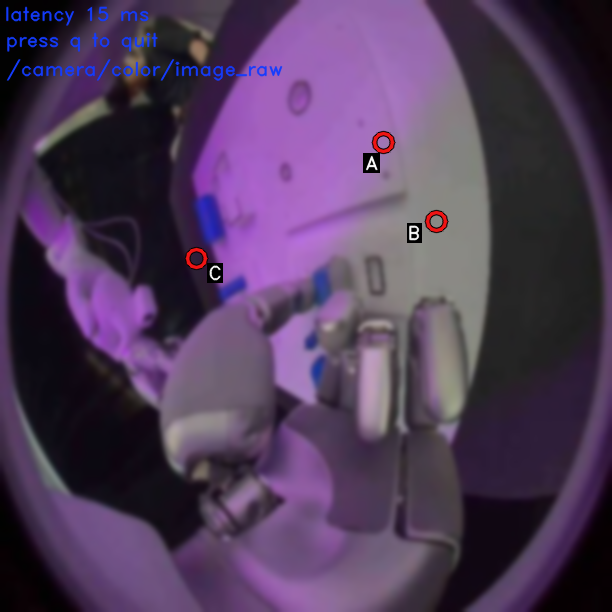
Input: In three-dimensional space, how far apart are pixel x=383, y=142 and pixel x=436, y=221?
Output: roughly 51 mm
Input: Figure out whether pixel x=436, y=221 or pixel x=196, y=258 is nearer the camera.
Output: pixel x=436, y=221
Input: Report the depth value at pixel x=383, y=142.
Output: roughly 83 mm
